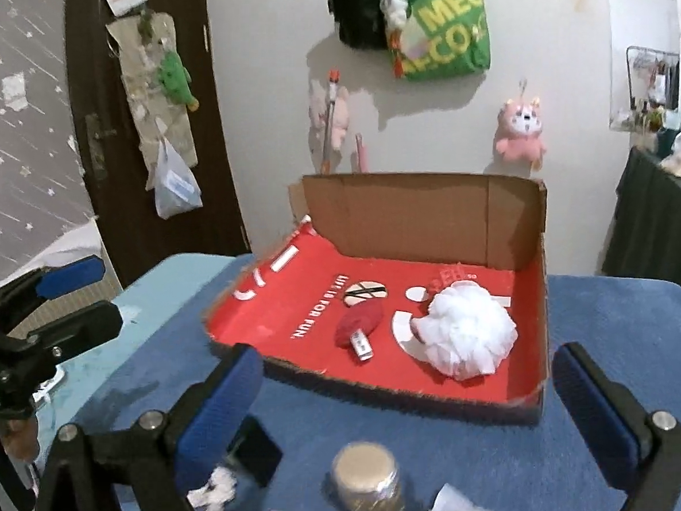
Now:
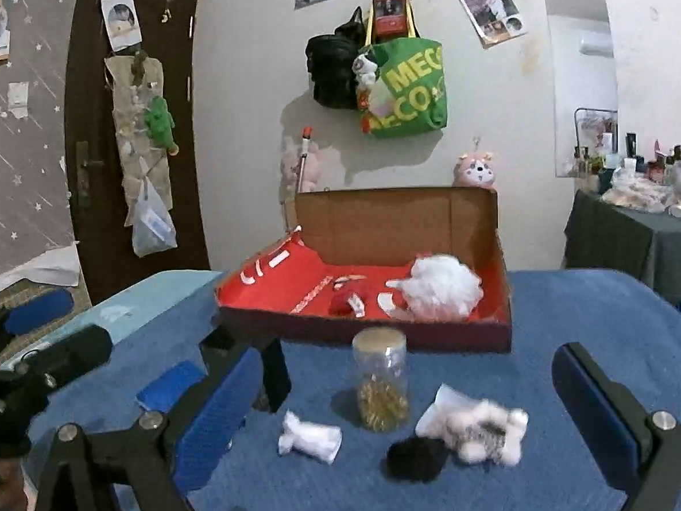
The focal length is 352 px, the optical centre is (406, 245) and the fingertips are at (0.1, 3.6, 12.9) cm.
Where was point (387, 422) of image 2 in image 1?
out of view
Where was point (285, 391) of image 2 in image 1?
[275, 463]
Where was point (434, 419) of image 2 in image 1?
out of view
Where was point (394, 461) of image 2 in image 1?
out of view
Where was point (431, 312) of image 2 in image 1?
[448, 367]
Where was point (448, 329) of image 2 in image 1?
[466, 405]
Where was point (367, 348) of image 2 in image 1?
[354, 483]
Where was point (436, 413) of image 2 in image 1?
out of view
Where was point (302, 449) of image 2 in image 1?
out of view
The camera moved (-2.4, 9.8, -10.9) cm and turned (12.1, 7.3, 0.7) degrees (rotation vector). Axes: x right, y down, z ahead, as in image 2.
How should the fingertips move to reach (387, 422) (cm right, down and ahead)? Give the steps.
Same point in image 1: out of view, so can't triangulate
Estimated depth ≈ 25.2 cm
Right of the camera ≈ -1.5 cm
Down from the camera ≈ 13.9 cm
From the fingertips = (right, down, depth) - fingertips = (-1.5, 13.9, 25.2) - (0.1, 3.6, 12.9) = (-1.6, 10.3, 12.3) cm
Between the fingers? no
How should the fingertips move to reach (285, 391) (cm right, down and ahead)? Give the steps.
Same point in image 1: (275, 463)
Lens distortion: too large to triangulate
Estimated depth ≈ 29.2 cm
Right of the camera ≈ -11.2 cm
Down from the camera ≈ 13.5 cm
From the fingertips = (right, down, depth) - fingertips = (-11.2, 13.5, 29.2) - (0.1, 3.6, 12.9) = (-11.3, 9.9, 16.3) cm
Between the fingers? no
